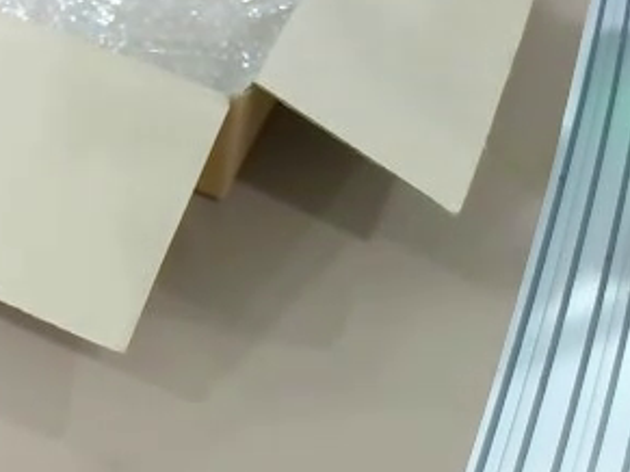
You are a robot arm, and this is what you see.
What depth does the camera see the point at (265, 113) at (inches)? Its depth is about 17.5 inches.
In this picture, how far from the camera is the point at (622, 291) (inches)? Roughly 25.5 inches from the viewpoint.
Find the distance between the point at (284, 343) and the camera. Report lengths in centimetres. Maybe 41.8 centimetres.
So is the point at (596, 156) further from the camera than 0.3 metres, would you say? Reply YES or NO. YES
